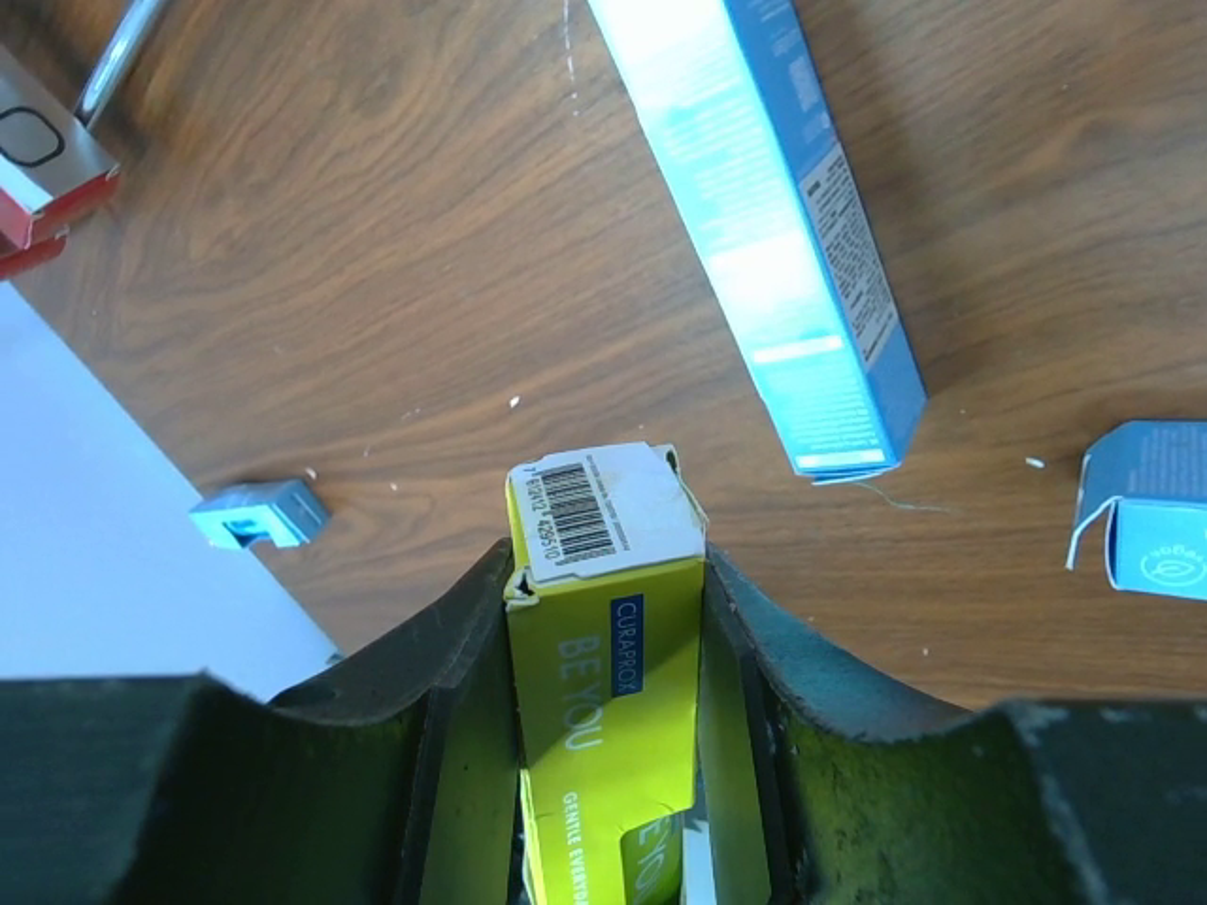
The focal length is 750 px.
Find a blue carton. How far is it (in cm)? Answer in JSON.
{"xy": [719, 74], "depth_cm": 16.8}
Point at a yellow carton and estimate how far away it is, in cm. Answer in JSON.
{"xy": [606, 585], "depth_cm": 11.3}
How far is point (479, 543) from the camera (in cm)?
44.7
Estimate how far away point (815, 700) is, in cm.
6.9
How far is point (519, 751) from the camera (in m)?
0.122
